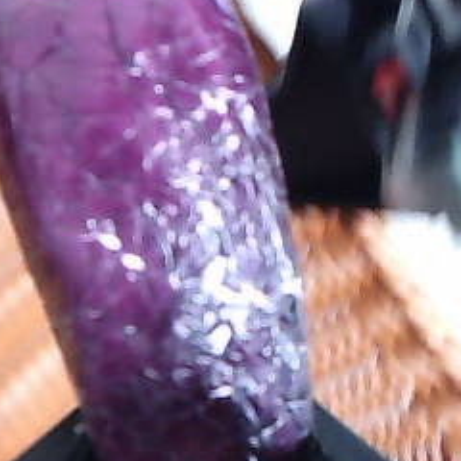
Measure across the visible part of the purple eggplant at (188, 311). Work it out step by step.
Actual span ≈ 3.0 cm
Edges: (62, 343), (300, 284)
Span in the image = sqrt((300 - 62)^2 + (343 - 284)^2) = 245 px
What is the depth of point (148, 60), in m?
0.10
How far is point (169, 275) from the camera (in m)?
0.10
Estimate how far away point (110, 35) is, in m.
0.10
